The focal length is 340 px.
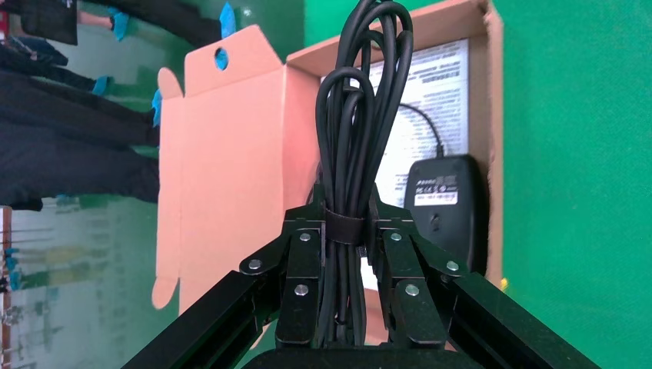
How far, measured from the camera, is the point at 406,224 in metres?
0.13

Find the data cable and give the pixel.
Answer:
(356, 115)

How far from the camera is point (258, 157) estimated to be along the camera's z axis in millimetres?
350

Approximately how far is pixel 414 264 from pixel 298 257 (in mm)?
37

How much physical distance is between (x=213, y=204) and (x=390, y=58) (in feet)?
1.06

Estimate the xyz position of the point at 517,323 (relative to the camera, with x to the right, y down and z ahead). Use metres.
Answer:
(0.049, 0.035, 0.086)

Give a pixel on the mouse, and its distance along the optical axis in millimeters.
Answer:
[445, 207], 239 millimeters

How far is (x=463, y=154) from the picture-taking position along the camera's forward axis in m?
0.24

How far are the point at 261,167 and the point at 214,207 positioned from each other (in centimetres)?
9.7

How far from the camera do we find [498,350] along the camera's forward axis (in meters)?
0.09

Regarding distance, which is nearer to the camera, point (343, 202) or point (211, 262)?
point (343, 202)

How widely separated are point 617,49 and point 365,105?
0.17 meters

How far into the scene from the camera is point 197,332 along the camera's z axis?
8.1cm

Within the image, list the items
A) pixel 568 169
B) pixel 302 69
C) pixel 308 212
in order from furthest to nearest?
pixel 302 69 > pixel 568 169 > pixel 308 212

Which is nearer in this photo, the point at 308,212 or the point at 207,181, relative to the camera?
the point at 308,212

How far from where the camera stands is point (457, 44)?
0.25 meters

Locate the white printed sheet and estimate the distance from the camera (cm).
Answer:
(430, 84), 26.1 cm

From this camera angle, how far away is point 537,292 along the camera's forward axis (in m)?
0.22

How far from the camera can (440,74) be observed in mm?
256

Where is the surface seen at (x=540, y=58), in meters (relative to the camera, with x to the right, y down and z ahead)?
(0.139, -0.085, 0.216)
